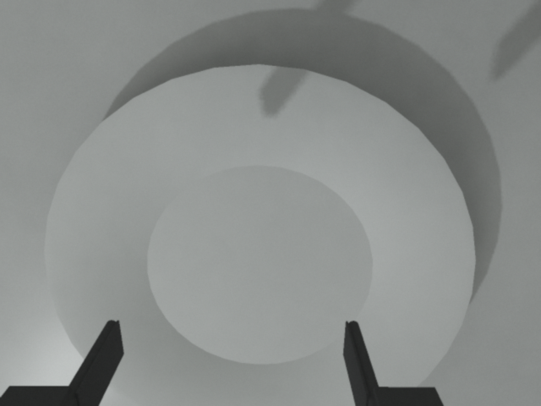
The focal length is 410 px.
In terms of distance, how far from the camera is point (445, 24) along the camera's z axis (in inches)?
5.52

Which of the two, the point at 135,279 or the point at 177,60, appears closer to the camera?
the point at 177,60

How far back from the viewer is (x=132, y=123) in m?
0.140

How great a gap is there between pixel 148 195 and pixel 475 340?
15.8 cm

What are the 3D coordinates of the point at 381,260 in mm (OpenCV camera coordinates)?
(45, 23, 166)

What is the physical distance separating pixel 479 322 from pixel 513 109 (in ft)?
0.309

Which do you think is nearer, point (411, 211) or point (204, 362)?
point (411, 211)

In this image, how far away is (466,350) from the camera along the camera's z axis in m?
0.188

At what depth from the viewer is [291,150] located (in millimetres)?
149

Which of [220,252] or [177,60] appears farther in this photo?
[220,252]

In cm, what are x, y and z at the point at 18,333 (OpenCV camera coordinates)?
(-11.8, 6.1, 19.0)

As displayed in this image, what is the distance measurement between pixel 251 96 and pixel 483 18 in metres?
0.084

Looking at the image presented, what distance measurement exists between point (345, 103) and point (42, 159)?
11.8 cm

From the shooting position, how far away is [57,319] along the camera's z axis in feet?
0.612

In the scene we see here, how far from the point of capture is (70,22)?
142 millimetres

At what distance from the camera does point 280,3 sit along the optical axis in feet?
0.456

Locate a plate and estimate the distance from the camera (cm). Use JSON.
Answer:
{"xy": [259, 241], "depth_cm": 16.6}

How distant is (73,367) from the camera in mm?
196
